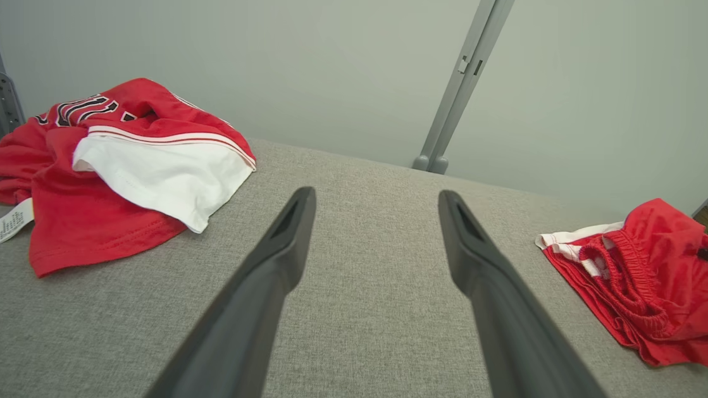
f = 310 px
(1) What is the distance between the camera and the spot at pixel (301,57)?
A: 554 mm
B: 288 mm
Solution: A
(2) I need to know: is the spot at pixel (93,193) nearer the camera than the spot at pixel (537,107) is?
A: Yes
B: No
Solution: A
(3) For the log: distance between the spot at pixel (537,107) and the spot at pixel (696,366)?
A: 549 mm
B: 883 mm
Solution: A
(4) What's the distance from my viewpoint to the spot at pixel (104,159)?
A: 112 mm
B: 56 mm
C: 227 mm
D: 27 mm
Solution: C
